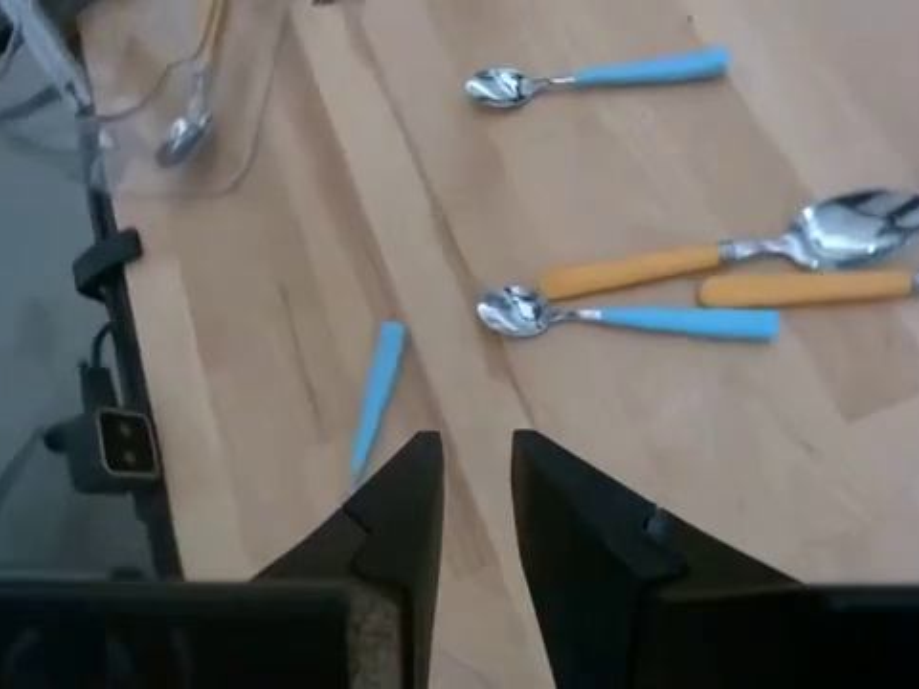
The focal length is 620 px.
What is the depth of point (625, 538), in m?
0.066
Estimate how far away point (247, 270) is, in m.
0.426
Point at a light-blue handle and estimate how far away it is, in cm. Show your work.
Position in the image: (699, 66)
Opposite edges: (575, 84), (728, 60)
Span in pixels = sqrt((728 - 575)^2 + (84 - 60)^2) = 155 px
Actual span: about 8.8 cm
Depth = focal length * actual span / span in pixels = 620 * 8.8 / 155 = 35.2 cm
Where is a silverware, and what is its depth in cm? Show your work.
Position in the image: (498, 87)
Opposite edges: (466, 91), (727, 67)
Span in pixels = sqrt((727 - 466)^2 + (91 - 67)^2) = 262 px
Actual span: about 15.6 cm
Depth = focal length * actual span / span in pixels = 620 * 15.6 / 262 = 36.9 cm
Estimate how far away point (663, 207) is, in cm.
35.5
